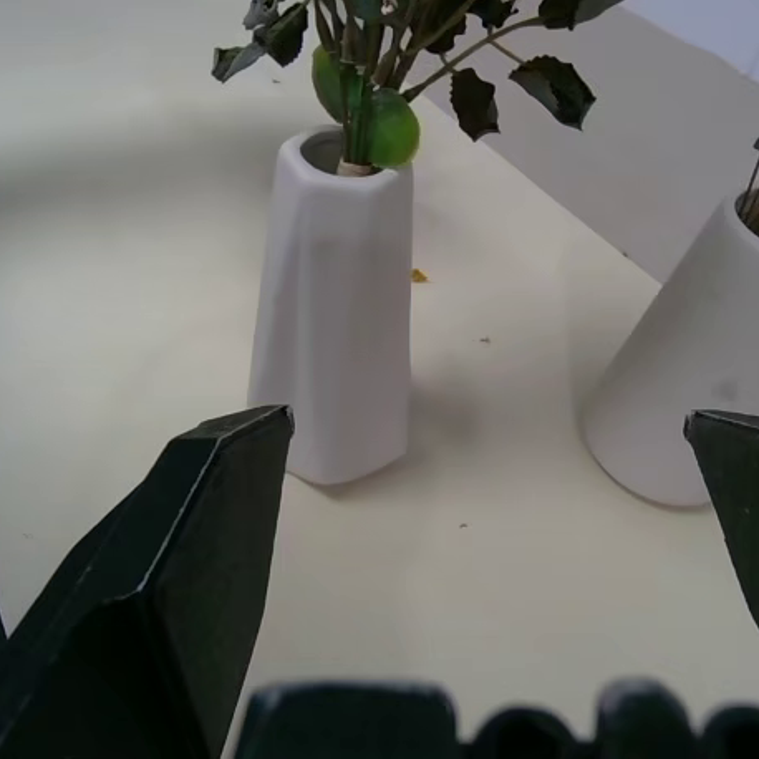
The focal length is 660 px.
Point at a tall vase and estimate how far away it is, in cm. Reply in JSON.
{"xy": [333, 304], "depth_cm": 23.5}
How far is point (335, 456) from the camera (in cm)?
28.1
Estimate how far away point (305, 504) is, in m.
0.292
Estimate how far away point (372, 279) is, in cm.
23.3
